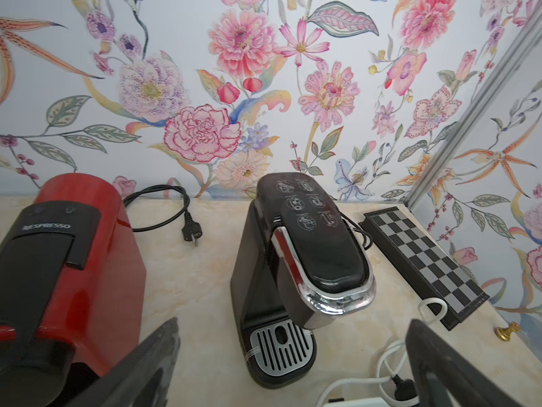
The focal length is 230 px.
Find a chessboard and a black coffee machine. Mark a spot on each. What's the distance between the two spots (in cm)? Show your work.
Chessboard: pixel (434, 275), depth ≈ 57.0 cm
Black coffee machine: pixel (302, 280), depth ≈ 21.9 cm
Gap across the image ≈ 35.0 cm
Depth gap = 57.0 - 21.9 = 35.1 cm
Total distance = √(gap across the image² + depth gap²) = √(35.0² + 35.1²) = 49.6 cm
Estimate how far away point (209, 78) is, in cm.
44.9
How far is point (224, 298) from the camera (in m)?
0.420
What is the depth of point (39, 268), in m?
0.189
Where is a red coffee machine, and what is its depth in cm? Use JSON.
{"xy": [54, 314], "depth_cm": 17.9}
